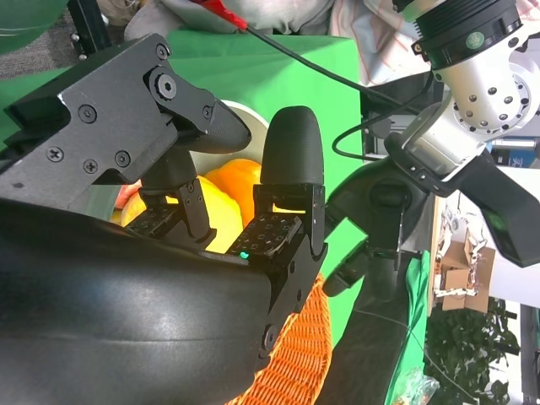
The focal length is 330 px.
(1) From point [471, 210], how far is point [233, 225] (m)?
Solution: around 2.25 metres
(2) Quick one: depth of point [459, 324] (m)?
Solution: around 3.78 metres
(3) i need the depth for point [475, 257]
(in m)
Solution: around 2.10 metres
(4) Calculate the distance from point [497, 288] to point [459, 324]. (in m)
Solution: around 1.79 metres
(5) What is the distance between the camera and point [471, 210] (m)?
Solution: around 2.10 metres
